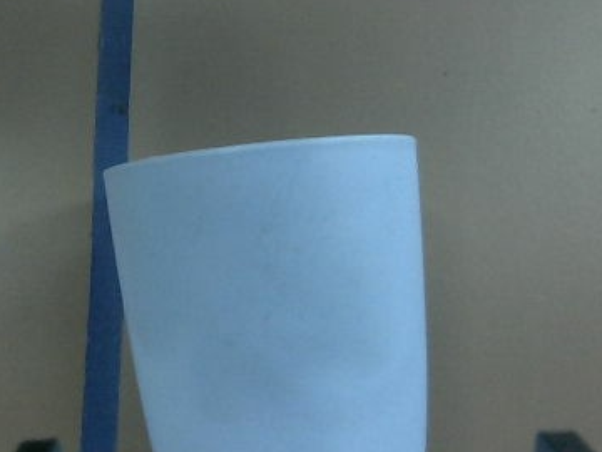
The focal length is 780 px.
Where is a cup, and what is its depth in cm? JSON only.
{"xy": [275, 357], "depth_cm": 16.9}
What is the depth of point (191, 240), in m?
0.172
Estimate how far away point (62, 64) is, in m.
0.238
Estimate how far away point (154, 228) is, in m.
0.179
